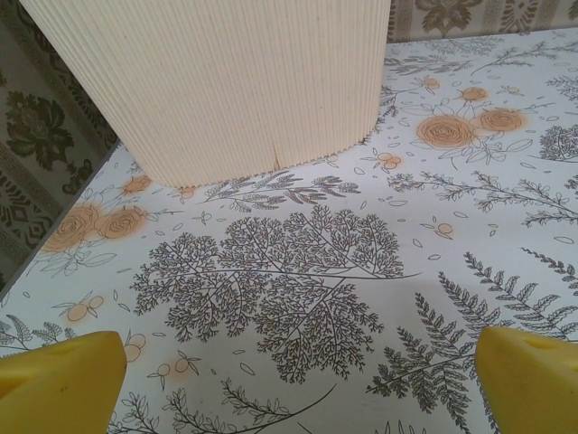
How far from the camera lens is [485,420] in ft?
0.452

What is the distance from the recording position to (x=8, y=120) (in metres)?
0.294

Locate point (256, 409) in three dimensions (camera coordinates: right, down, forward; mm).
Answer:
(-16, 84, 154)

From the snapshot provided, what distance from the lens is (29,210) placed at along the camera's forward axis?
0.311 meters

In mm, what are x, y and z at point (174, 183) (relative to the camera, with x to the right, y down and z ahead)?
(-87, -25, 259)

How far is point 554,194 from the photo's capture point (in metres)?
0.205

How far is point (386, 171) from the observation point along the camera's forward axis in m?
0.239

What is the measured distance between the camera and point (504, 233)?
0.632 ft

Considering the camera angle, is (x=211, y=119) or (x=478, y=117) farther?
(x=478, y=117)

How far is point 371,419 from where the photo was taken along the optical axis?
0.472ft

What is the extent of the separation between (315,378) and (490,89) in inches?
10.39

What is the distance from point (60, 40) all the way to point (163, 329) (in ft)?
0.524

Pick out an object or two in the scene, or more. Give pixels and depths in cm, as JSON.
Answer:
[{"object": "cream ribbed wastebasket", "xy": [236, 90], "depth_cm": 20.1}]

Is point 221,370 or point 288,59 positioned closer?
point 221,370

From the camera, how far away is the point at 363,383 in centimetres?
15.4

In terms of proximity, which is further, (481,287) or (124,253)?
(124,253)

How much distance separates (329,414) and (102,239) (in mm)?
184

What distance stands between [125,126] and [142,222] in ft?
0.213
